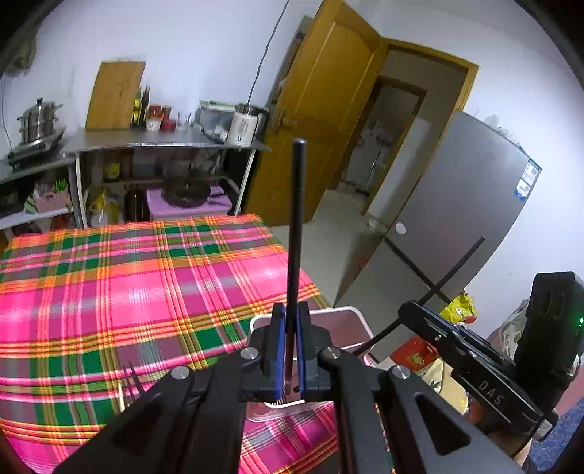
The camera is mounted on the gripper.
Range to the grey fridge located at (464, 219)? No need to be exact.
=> Roughly 29in from the viewpoint.
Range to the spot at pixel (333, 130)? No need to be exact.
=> Roughly 62in from the viewpoint.
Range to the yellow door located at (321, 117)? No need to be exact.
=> Roughly 56in from the viewpoint.
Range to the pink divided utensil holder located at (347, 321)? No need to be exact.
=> Roughly 11in from the viewpoint.
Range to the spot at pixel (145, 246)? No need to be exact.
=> Roughly 16in from the viewpoint.
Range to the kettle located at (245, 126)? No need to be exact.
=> Roughly 42in from the viewpoint.
